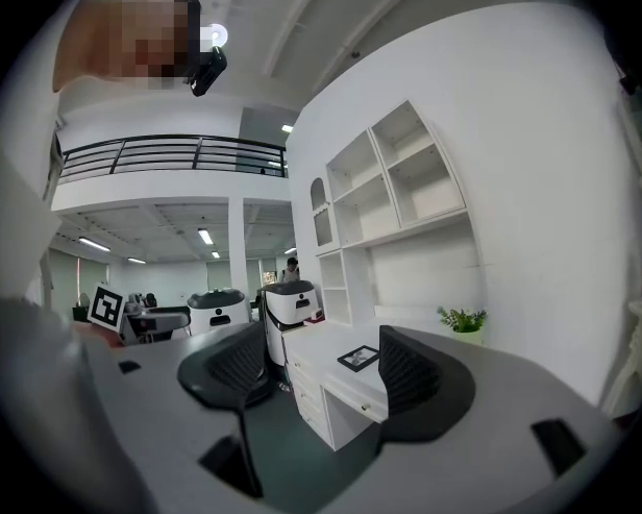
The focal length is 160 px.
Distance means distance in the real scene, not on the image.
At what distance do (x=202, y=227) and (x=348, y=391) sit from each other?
12.862 feet

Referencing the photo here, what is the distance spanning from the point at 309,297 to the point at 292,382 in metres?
0.830

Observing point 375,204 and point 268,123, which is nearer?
point 375,204

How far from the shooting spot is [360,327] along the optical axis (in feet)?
2.957

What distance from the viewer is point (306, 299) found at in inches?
62.04

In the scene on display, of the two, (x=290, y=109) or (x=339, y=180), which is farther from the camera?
(x=290, y=109)

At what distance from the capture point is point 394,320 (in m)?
0.892

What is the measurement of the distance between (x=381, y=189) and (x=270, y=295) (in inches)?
53.42

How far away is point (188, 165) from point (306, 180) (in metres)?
2.029

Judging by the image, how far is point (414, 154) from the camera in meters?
0.566

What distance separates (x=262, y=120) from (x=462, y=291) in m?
4.544

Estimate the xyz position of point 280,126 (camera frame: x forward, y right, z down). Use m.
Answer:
(3.118, -0.990, -3.191)

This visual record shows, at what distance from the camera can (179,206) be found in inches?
84.03

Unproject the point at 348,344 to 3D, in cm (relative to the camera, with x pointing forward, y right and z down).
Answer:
(71.1, 13.5, 43.0)

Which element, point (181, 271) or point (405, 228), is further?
point (181, 271)

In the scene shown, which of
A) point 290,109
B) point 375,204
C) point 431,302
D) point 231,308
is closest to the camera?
point 431,302

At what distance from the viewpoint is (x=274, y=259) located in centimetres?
485.5

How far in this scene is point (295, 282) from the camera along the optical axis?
161.0cm

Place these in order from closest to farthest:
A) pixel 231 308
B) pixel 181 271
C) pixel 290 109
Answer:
pixel 231 308
pixel 290 109
pixel 181 271

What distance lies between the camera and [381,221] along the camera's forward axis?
39.42 inches

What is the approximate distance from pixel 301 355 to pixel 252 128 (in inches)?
178.55

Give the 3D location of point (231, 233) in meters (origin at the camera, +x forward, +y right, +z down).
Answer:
(1.898, -1.174, -0.311)

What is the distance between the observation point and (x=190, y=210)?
2.322m
